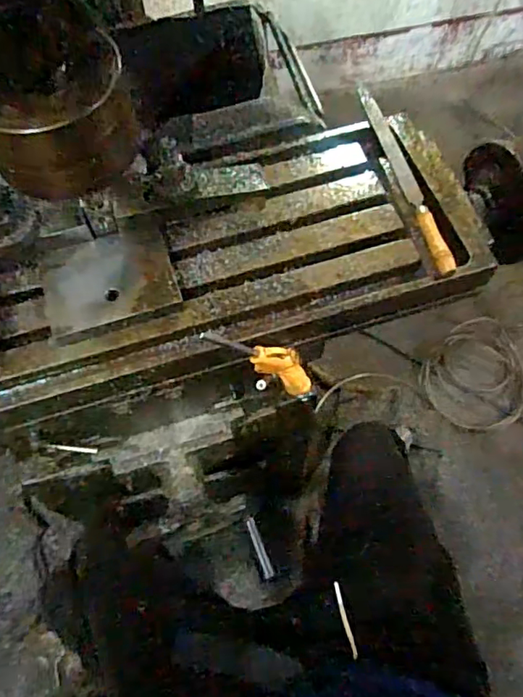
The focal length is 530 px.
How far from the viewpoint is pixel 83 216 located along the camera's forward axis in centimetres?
54.0

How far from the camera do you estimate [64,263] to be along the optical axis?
1.802 ft

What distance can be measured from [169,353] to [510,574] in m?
1.064

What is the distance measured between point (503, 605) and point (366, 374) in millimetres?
587

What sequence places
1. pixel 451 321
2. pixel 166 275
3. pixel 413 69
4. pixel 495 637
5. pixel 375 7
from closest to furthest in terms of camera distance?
pixel 166 275
pixel 495 637
pixel 451 321
pixel 375 7
pixel 413 69

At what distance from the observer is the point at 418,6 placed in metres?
1.741

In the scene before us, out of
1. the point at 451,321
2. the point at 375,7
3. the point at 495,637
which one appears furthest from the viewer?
the point at 375,7

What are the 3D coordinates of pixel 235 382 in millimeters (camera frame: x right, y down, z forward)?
(-32, 42, 658)

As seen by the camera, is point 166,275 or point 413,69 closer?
point 166,275

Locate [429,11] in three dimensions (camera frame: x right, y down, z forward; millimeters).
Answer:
(553, -1112, 1763)

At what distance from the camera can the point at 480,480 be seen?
144.6 centimetres

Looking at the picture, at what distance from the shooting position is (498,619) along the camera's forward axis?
3.833 feet

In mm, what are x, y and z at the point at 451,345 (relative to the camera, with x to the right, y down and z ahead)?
(515, -7, 1449)

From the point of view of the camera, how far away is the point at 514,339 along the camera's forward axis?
1467 mm

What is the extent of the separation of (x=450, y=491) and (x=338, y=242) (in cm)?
89.5

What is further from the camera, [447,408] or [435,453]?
[447,408]

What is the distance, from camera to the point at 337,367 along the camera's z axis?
4.425 feet

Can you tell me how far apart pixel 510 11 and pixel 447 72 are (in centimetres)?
25.9

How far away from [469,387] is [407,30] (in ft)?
4.065

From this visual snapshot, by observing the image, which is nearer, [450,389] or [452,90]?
[450,389]

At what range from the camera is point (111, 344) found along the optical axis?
527mm

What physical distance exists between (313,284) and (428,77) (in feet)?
5.861

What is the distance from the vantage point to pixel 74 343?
0.516 meters
